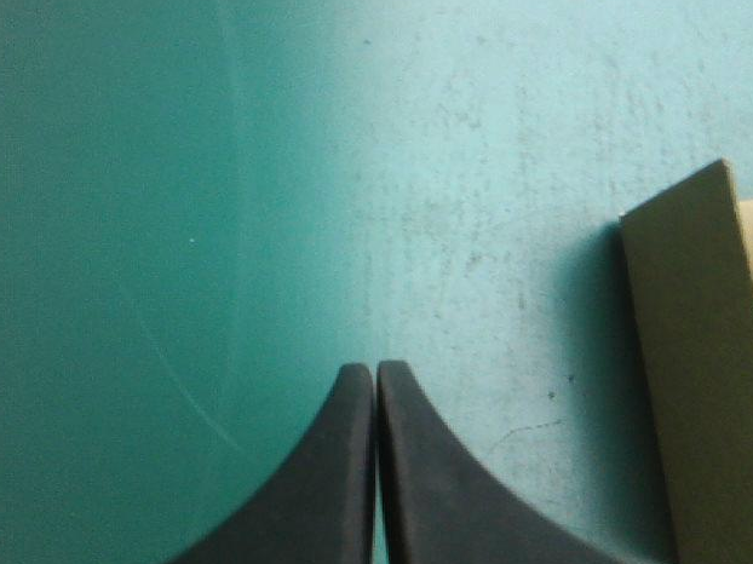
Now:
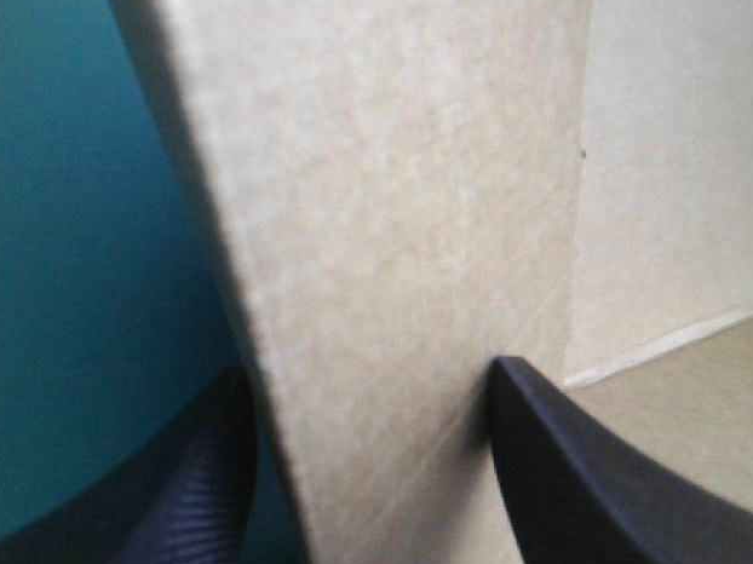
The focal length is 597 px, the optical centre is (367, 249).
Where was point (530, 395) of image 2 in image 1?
on the gripper
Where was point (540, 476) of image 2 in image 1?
on the gripper
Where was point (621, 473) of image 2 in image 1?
on the gripper
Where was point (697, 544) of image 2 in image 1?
on the gripper
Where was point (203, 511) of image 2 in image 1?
on the gripper
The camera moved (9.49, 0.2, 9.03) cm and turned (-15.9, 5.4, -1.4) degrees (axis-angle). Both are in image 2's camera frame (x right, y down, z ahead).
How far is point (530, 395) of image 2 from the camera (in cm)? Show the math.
In image 1: it moves with the camera, so can't triangulate
Depth ≈ 9.9 cm
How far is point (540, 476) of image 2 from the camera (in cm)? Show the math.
In image 1: it moves with the camera, so can't triangulate
Depth ≈ 9.2 cm
